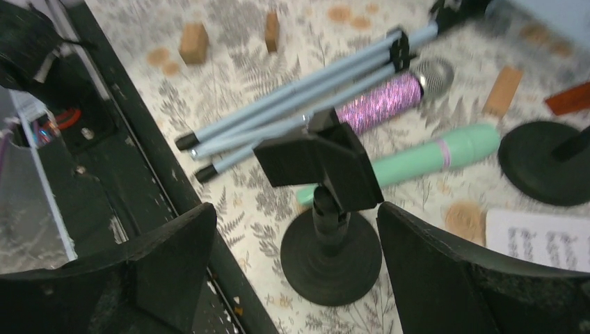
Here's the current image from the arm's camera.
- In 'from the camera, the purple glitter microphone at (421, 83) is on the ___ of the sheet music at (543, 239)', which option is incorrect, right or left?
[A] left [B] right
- [B] right
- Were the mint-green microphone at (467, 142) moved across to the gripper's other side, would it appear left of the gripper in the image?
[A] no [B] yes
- [B] yes
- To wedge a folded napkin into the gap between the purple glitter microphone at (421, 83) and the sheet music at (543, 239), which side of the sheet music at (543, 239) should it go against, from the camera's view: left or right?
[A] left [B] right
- [A] left
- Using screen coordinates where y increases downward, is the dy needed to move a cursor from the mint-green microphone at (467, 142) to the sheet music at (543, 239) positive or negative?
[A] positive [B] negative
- [A] positive
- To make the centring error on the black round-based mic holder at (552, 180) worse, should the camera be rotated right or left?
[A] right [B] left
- [B] left
